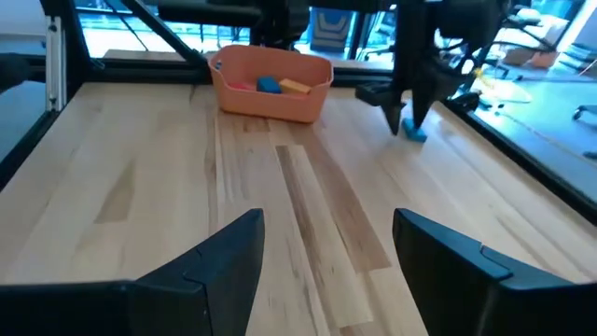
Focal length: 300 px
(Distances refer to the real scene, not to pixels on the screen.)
**Question:** Estimate the distance that separates pixel x=208, y=77 and pixel x=266, y=133.
**Answer:** I get 8.4 inches.

**Question:** is the camera less than 50 inches away from pixel x=208, y=77
**Answer:** Yes.

**Question:** I want the one farther from the camera, pixel x=164, y=292 or pixel x=460, y=212.
**Answer:** pixel x=460, y=212

**Question:** If I'm looking through this camera, how far away is pixel x=266, y=133?
**Answer:** Somewhere near 19.3 inches.

**Question:** Determine whether pixel x=26, y=161 is positioned farther from the camera than pixel x=515, y=63.
**Answer:** No.

**Question:** Report the depth value at pixel x=467, y=273.
**Answer:** Looks like 2.6 inches.

